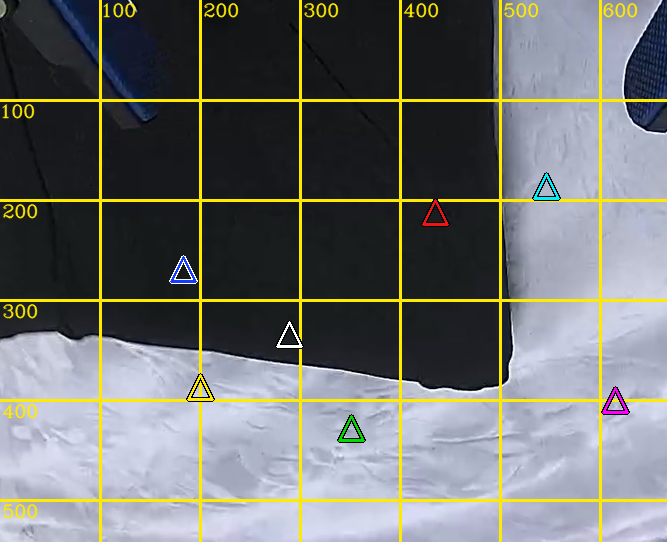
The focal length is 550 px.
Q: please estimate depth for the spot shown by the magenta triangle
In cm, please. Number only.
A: 22.7
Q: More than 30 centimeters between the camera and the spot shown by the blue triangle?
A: no
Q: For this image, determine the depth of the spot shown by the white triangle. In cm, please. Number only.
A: 19.7
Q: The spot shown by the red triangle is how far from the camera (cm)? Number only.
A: 16.0
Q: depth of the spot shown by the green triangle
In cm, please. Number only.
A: 28.3
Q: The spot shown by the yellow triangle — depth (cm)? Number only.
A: 29.8
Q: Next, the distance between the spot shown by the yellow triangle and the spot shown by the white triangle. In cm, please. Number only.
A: 12.4
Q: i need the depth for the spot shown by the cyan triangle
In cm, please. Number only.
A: 18.5
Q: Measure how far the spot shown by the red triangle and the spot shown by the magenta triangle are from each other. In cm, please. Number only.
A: 14.2
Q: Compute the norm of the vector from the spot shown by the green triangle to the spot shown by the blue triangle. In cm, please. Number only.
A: 13.9
